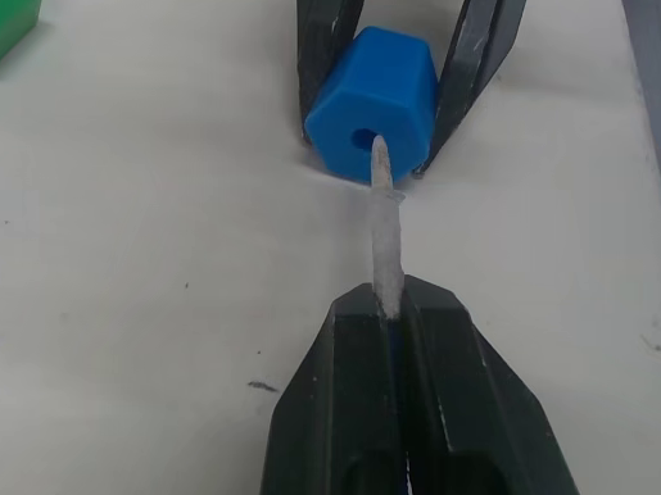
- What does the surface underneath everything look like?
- It's a plain, whitish-grey surface with a few small dark marks on it.
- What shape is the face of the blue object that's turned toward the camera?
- It looks roughly hexagonal, with a round hole in the middle.
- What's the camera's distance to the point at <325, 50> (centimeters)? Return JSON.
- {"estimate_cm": 13.3}
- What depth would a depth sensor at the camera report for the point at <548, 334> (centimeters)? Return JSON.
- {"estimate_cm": 12.0}
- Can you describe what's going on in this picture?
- Two dark grippers are working over a pale surface. One at the top holds a blue block with a hole in it, while the one at the bottom grips a thin whitish stick whose tip is at the hole. Part of a green object shows in the top left corner.
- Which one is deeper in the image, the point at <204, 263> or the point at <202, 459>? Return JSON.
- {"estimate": "point at <204, 263>"}
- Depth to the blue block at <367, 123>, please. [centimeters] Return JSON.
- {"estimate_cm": 12.3}
